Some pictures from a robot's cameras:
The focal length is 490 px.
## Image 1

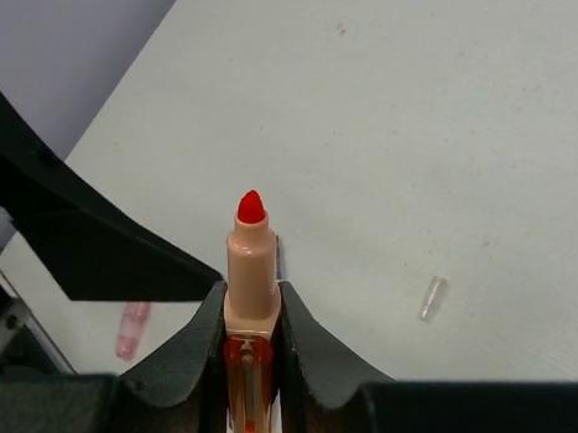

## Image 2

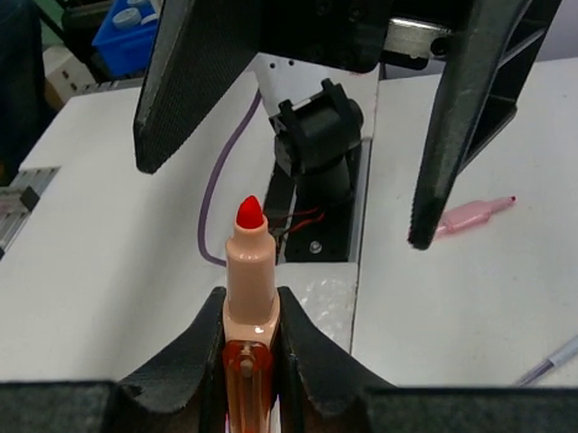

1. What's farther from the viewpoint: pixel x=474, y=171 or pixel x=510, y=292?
pixel x=474, y=171
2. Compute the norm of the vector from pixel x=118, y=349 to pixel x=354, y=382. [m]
0.491 meters
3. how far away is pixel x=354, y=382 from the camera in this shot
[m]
0.079 meters
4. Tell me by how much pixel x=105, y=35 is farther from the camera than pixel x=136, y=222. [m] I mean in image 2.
0.397 meters
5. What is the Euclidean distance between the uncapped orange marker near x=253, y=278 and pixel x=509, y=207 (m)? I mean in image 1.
0.315 meters
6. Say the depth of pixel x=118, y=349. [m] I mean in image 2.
0.514 meters
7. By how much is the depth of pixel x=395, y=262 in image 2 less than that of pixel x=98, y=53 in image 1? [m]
0.175 meters
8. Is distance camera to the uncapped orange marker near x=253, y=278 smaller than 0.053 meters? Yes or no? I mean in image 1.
no
